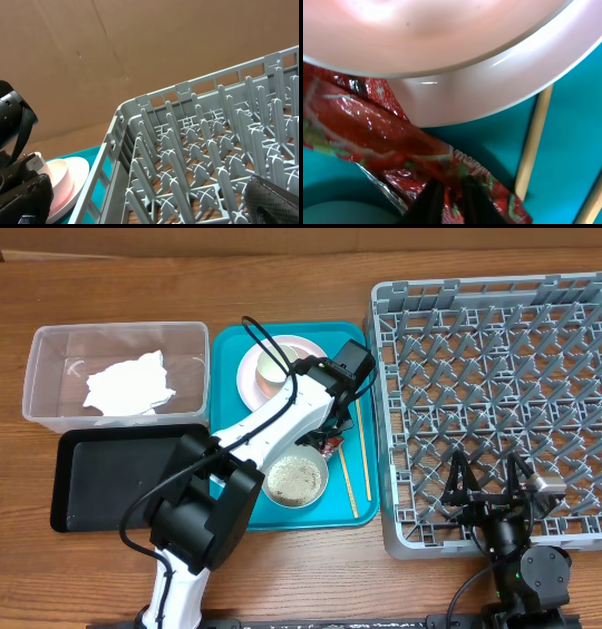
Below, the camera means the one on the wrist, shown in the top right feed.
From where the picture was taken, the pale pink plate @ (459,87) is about 92 mm away.
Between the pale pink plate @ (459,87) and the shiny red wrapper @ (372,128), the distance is 44 mm.
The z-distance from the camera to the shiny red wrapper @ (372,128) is 93 mm.
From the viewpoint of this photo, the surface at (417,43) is 87 mm away.
